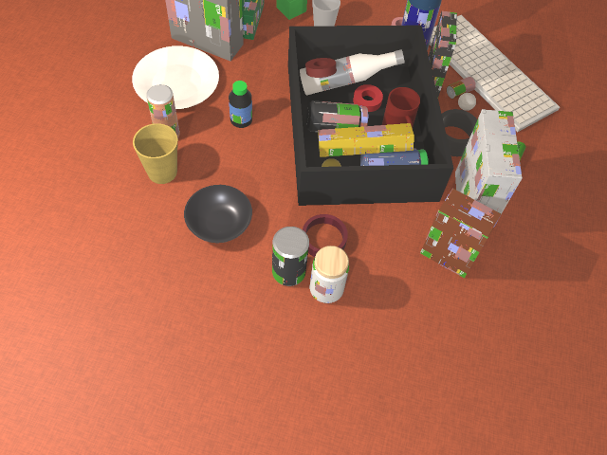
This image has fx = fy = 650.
**How much distance separates the camera from the plate at x=177, y=73?**
The camera is 1.53 metres from the plate at x=177, y=73.

**Estimate the distance that separates the cup at x=325, y=11 and the plate at x=177, y=73.**
My estimate is 0.38 metres.

**What distance separates the cup at x=325, y=11 from the camera?**
1.55 metres or so.

**Depth estimate for the ball at x=467, y=101, please.**
1.49 metres, roughly.

